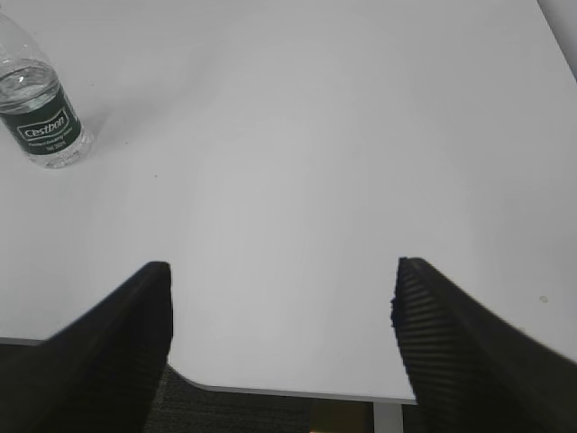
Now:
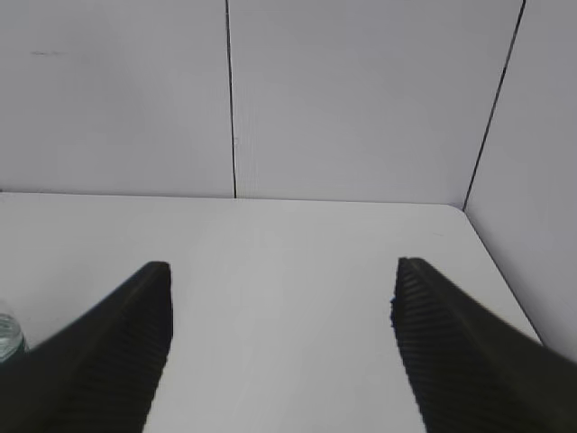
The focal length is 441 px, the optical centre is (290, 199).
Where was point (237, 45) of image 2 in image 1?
out of view
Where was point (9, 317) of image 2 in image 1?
[44, 66]
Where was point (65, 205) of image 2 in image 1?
out of view
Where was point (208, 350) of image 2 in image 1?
[248, 125]
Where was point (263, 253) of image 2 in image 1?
[305, 35]
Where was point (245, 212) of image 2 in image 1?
out of view
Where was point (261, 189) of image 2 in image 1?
out of view
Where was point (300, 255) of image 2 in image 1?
[345, 39]
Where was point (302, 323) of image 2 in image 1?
[344, 105]
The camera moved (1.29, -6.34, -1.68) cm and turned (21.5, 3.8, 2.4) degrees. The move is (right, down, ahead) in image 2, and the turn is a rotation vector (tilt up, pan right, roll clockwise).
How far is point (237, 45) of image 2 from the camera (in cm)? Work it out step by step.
Match in image 1: out of view, so can't triangulate
Estimated depth ≈ 63.6 cm
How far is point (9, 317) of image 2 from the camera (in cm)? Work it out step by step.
Match in image 1: (44, 66)
Lens distortion: small
Corrected for the turn = (44, 66) rotated by (-21.5, -3.8, -2.4) degrees = (12, 245)
Disparity in y = 245 - 317 = -72 px
Pixels from centre = 245 - 199 = 46 px
Depth = (focal length × move down - pixels from centre × move ahead) / disparity = (441 × (-6.34) - 46 × (-1.68)) / (-72) = (-2795.94 - (-77.28)) / (-72) = -2718.66 / (-72) = 37.8 cm
